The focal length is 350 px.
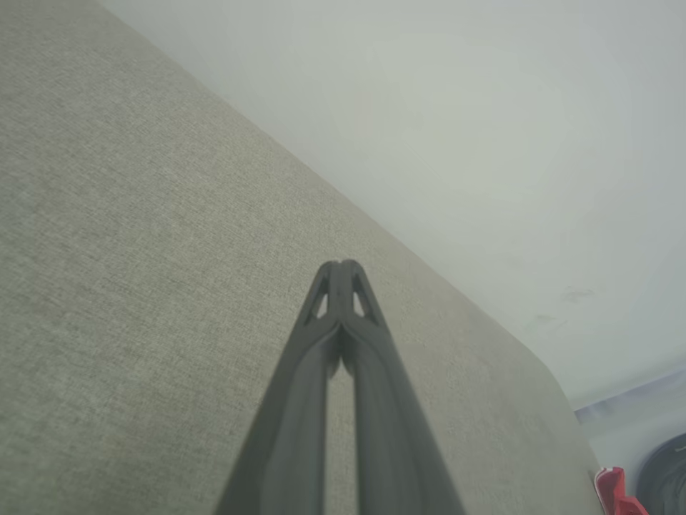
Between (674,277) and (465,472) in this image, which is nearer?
(465,472)

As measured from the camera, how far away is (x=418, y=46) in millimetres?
489

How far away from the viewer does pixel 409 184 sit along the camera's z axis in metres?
0.628

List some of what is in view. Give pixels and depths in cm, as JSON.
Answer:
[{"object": "garment", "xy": [615, 493], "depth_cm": 45.1}]

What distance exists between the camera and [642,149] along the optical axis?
56.6 cm

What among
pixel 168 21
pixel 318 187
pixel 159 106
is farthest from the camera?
pixel 168 21

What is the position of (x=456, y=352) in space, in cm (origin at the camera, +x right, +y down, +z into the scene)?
(12.7, 10.6, 39.0)

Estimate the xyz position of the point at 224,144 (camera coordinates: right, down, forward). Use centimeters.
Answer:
(-10.9, -10.5, 32.2)

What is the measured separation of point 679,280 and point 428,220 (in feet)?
2.000

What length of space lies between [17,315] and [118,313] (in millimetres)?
38

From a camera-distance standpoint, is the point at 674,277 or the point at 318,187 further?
the point at 674,277

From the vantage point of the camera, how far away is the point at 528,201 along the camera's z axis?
63.8 cm

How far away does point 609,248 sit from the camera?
0.697 m

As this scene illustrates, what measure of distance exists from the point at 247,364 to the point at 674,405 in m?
1.251

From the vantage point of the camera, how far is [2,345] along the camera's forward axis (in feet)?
0.454

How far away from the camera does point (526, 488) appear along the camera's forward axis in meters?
0.332

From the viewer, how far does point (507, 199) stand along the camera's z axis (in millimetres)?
638

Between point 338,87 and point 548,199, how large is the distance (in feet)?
1.421
